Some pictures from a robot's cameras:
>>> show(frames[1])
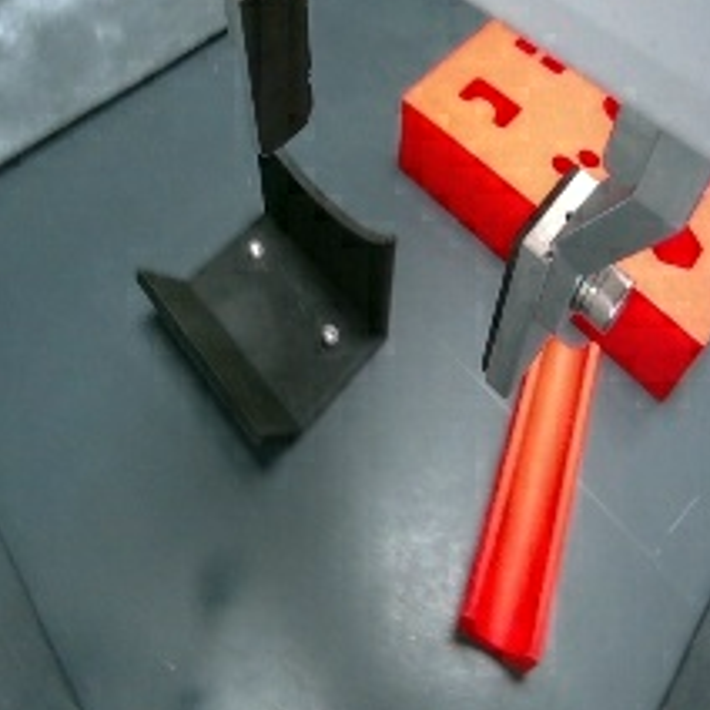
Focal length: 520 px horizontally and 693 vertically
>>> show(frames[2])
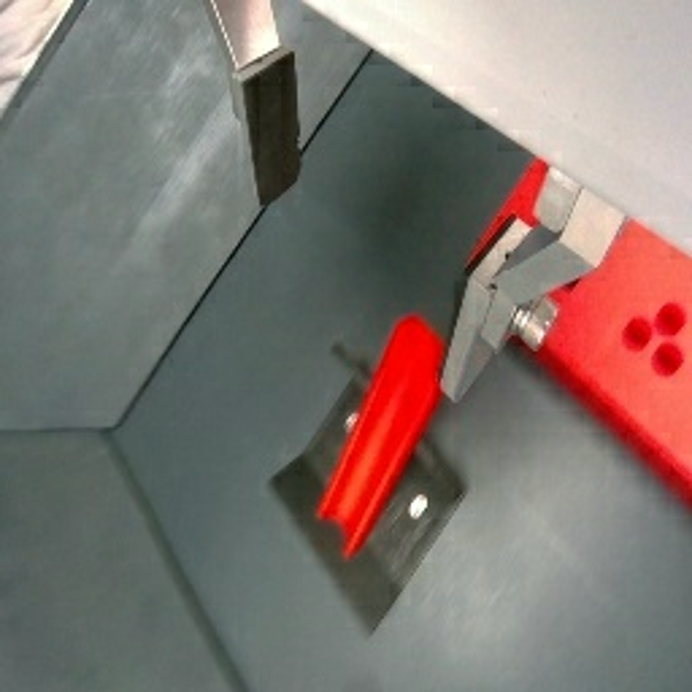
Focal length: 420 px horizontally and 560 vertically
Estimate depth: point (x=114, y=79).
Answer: Approx. 38.5 centimeters.
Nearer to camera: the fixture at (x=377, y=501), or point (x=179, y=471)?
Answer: The fixture at (x=377, y=501).
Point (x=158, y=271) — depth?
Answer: Approx. 42.6 centimeters.
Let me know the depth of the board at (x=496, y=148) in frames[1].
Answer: Approx. 35.1 centimeters.
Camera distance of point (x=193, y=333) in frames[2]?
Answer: Approx. 44.7 centimeters.
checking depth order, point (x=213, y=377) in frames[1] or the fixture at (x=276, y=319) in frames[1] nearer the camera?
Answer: Point (x=213, y=377) in frames[1].
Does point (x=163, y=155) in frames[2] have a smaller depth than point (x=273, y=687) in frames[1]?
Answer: Nope.
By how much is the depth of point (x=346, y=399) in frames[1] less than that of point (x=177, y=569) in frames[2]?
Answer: 7.9 centimeters.
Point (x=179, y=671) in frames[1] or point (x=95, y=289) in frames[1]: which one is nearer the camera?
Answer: Point (x=179, y=671) in frames[1].
